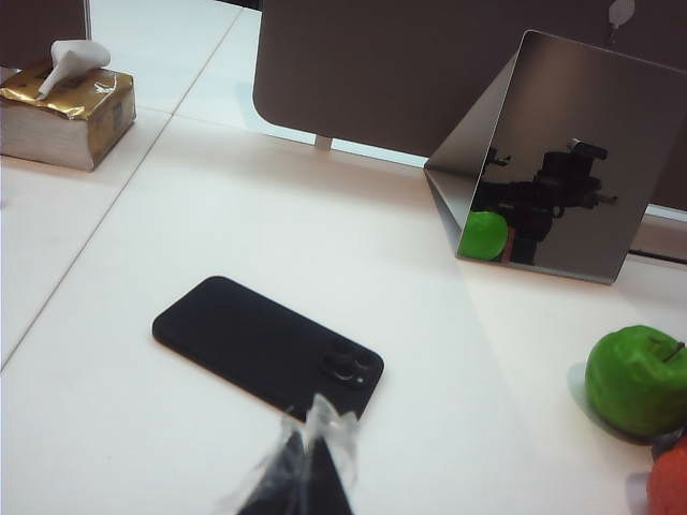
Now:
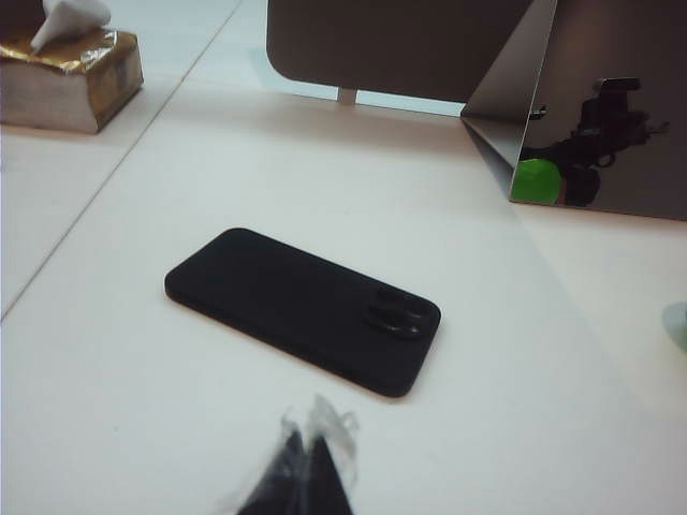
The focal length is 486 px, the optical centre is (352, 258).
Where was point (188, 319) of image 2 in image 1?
[171, 361]
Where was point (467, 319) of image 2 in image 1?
[406, 369]
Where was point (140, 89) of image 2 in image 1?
[132, 124]
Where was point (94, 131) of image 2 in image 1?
[90, 169]
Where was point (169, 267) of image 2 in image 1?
[156, 312]
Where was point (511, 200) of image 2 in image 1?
[457, 256]
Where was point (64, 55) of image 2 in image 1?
[67, 99]
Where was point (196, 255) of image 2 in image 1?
[181, 303]
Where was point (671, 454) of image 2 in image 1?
[554, 495]
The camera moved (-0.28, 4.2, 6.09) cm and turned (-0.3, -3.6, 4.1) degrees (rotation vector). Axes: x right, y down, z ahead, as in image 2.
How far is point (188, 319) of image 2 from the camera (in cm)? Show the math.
In image 1: (171, 361)
Lens distortion: small
Without the rotation = (171, 361) rotated by (0.3, 3.6, -4.1) degrees = (213, 368)
Shift in y = 368 - 319 = 49 px
Pixels from centre = 368 - 258 = 110 px
Depth = (focal length · move down - pixels from centre · move ahead) / shift = (486 · 4.2 - 110 · 6.09) / 49 = (2041.2 - 669.9) / 49 = 1371.3 / 49 = 28.0 cm
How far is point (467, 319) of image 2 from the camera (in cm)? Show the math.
In image 1: (406, 369)
Lens distortion: small
Without the rotation = (406, 369) rotated by (0.3, 3.6, -4.1) degrees = (445, 362)
Shift in y = 362 - 319 = 43 px
Pixels from centre = 362 - 258 = 104 px
Depth = (focal length · move down - pixels from centre · move ahead) / shift = (486 · 4.2 - 104 · 6.09) / 43 = (2041.2 - 633.36) / 43 = 1407.84 / 43 = 32.7 cm
